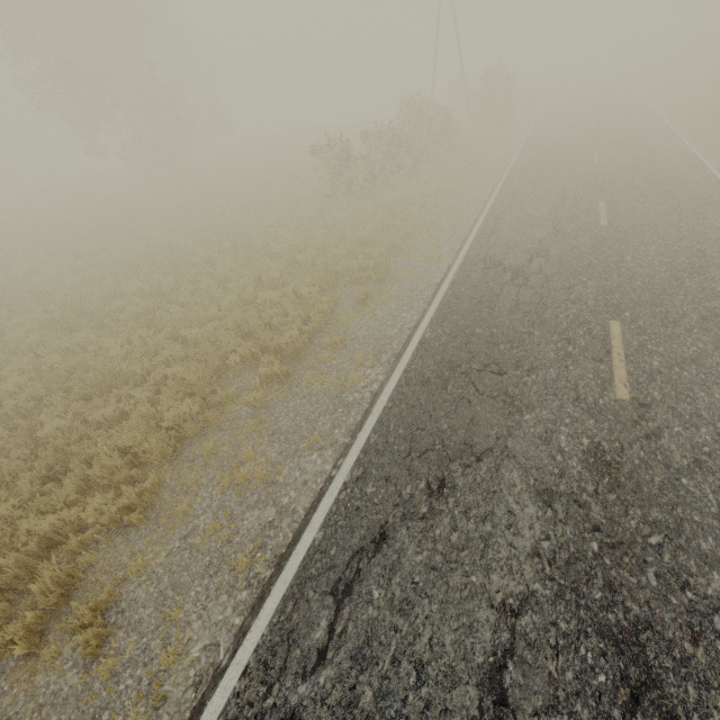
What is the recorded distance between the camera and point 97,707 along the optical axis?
3.81 m

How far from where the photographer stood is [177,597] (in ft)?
14.9

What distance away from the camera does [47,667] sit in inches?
163

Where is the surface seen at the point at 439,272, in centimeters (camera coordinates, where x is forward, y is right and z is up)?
(1033, 228, 250)

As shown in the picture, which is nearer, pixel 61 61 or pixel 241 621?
pixel 241 621

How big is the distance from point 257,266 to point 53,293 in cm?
821

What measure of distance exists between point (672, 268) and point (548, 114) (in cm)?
2711

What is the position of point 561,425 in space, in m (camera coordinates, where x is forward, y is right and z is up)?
(5.35, 3.00, -0.98)

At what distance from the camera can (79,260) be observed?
1667 cm

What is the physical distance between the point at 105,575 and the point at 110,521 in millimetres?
745

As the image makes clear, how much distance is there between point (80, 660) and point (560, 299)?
9776 mm

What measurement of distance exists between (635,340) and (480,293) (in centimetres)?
328

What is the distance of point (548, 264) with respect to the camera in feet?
30.2

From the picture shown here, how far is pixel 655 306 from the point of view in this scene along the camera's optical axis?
7.22m

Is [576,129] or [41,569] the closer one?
[41,569]

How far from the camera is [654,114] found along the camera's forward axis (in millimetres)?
22219

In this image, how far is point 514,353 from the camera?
6.78 metres

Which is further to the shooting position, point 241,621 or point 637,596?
point 241,621

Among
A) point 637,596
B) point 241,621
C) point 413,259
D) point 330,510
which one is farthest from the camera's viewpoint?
point 413,259

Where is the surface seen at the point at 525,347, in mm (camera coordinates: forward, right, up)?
(6871, 3167, 247)

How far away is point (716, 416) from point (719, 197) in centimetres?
1031

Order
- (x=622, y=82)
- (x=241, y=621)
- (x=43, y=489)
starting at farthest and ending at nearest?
(x=622, y=82) → (x=43, y=489) → (x=241, y=621)

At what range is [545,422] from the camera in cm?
544
